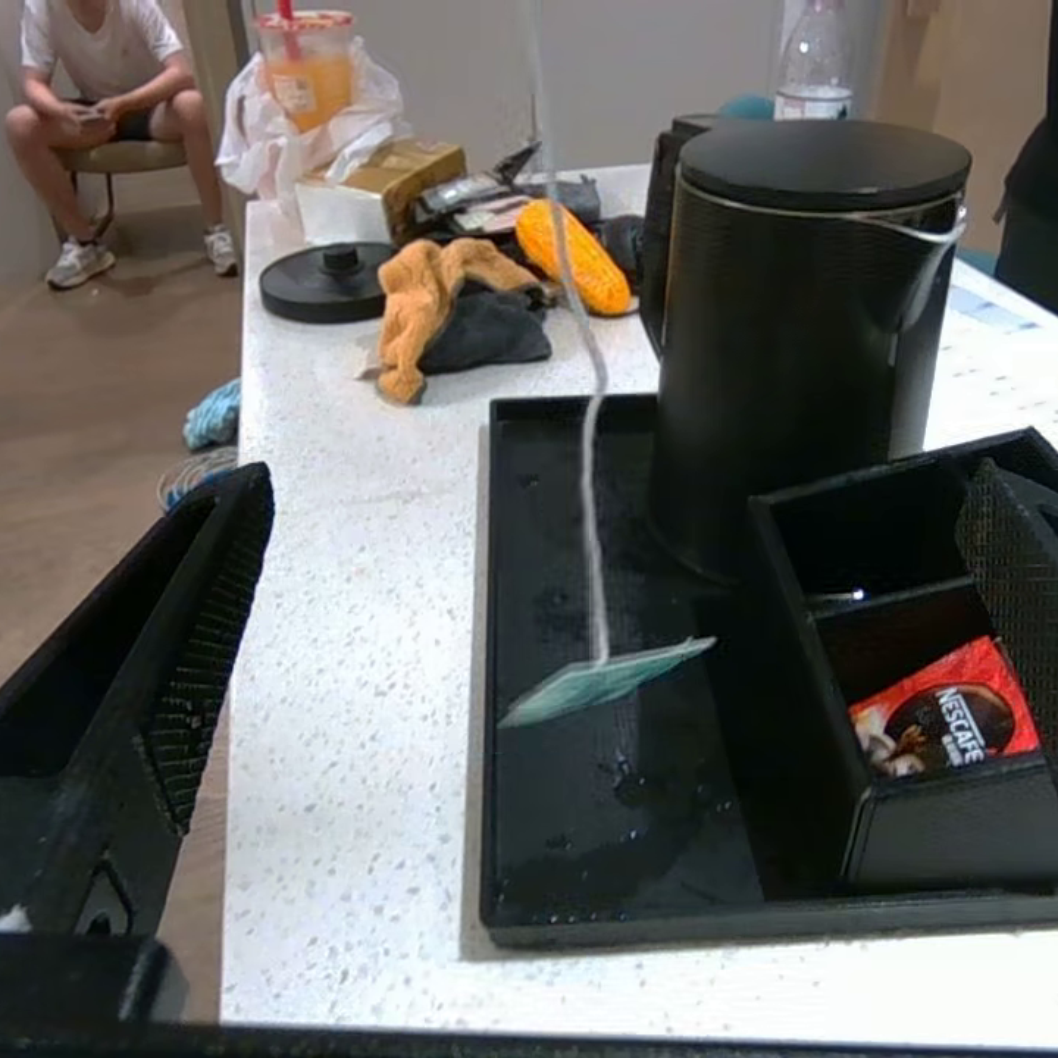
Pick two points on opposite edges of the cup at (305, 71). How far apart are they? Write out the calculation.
Actual span ≈ 7.6 cm
Edge pixels: (266, 71), (351, 71)
Apparent span = 351 − 266 = 85 px
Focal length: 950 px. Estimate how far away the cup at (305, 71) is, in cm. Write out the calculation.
Distance = focal length × actual span / apparent span = 950 × 7.6 / 85 = 84.9 cm
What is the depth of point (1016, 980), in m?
0.298
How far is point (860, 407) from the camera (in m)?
0.403
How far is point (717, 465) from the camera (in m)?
0.435
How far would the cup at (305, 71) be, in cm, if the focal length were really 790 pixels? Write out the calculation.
Distance = focal length × actual span / apparent span = 790 × 7.6 / 85 = 70.6 cm
